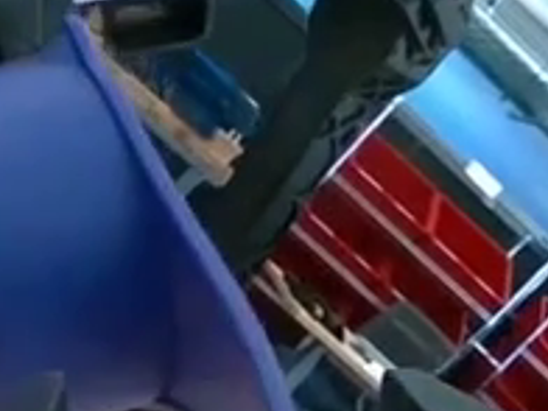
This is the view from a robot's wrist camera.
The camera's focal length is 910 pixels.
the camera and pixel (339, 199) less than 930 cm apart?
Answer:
yes
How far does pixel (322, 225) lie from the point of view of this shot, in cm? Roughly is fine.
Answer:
430 cm
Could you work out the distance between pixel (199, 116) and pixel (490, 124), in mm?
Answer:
2246 mm
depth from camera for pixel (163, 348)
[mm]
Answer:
133 mm
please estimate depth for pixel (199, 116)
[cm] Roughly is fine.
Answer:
275 cm
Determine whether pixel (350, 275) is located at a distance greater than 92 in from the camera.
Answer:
yes
